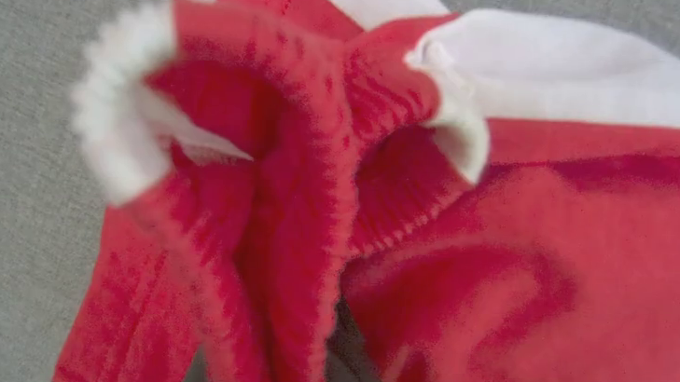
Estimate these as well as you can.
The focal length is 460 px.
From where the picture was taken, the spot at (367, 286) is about 124 millimeters away.
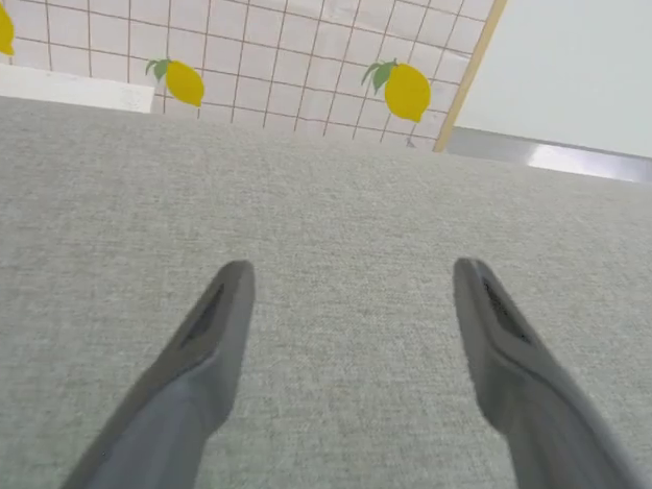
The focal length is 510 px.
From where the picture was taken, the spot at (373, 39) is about 734 millimeters away.
